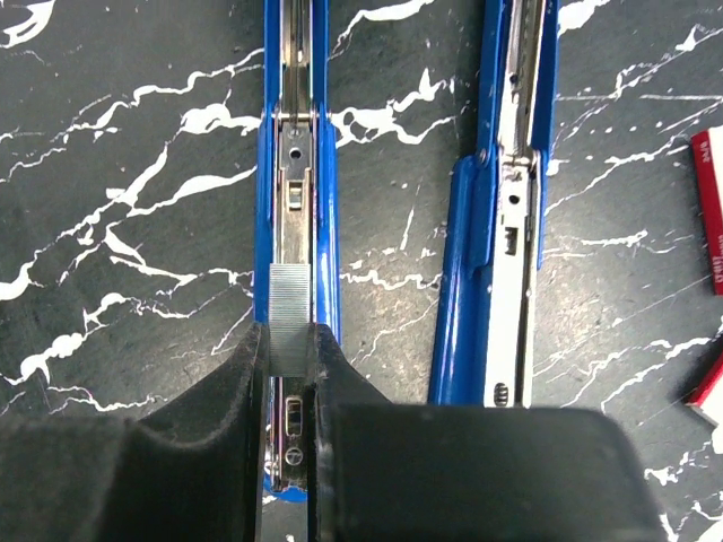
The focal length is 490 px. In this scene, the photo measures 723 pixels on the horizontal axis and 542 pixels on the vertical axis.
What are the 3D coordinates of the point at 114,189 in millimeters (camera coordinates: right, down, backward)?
(-104, -35, -197)

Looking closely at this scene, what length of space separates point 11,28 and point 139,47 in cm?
5.7

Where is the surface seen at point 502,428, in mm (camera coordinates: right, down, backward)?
(10, 11, -34)

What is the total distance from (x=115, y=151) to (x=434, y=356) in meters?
0.158

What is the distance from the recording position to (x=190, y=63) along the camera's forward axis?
20.4 centimetres

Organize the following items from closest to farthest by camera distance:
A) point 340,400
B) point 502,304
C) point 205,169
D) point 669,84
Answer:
1. point 340,400
2. point 502,304
3. point 205,169
4. point 669,84

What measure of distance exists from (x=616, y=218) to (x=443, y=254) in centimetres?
7.5

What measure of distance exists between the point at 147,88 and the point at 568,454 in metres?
0.218

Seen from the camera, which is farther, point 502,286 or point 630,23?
point 630,23

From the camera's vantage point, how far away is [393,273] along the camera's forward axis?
0.673ft

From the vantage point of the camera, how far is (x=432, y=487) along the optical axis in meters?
0.031

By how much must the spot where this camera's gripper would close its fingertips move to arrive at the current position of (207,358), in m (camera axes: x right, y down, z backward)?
(-0.041, 0.017, -0.048)

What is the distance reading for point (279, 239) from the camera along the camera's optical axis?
15.8 centimetres

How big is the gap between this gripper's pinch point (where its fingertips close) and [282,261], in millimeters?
24

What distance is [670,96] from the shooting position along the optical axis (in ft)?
0.729

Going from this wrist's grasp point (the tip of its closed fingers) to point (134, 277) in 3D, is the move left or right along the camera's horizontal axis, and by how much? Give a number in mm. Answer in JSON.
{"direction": "left", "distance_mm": 72}

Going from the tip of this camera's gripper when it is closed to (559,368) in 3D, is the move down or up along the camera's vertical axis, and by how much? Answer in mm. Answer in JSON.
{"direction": "down", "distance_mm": 21}

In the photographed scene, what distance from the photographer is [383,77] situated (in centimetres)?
21.1

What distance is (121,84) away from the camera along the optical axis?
0.659ft

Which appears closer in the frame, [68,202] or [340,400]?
[340,400]

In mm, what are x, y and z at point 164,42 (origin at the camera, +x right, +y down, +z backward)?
(-85, -99, -204)

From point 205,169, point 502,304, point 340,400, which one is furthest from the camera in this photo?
point 205,169

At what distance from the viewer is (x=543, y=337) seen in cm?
20.9

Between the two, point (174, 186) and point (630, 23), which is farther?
point (630, 23)

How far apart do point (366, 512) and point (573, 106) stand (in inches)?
8.85

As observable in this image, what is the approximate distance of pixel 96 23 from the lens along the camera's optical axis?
0.662 ft
